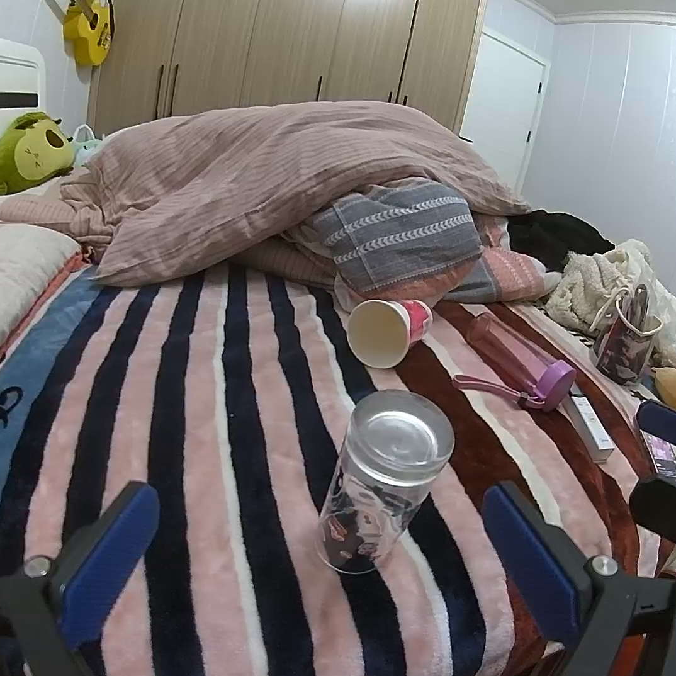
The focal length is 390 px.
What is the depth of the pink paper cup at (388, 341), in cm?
46.0
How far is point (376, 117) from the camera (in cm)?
65.7
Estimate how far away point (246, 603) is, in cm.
21.9
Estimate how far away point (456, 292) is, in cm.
69.7
